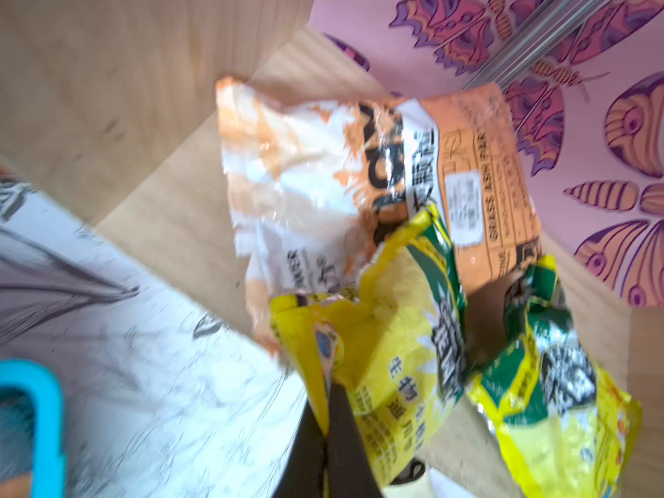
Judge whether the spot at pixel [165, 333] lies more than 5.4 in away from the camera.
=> Yes
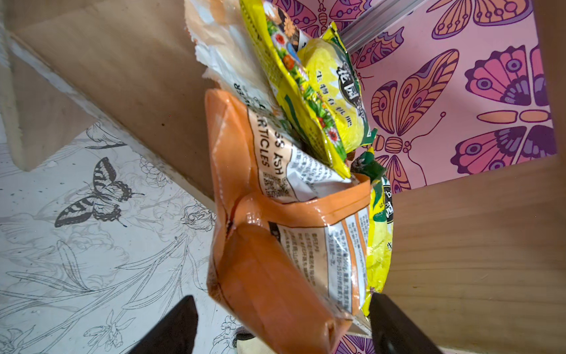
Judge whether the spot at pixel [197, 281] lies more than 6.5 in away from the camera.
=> Yes
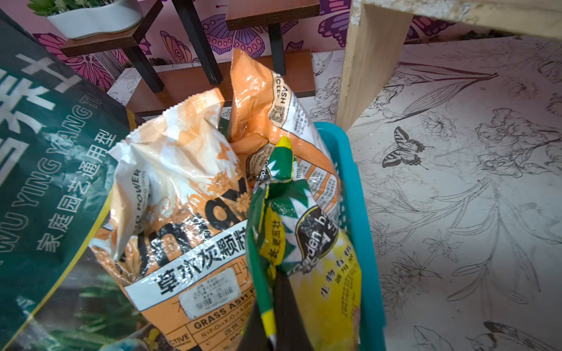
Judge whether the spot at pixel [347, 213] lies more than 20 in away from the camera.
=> No
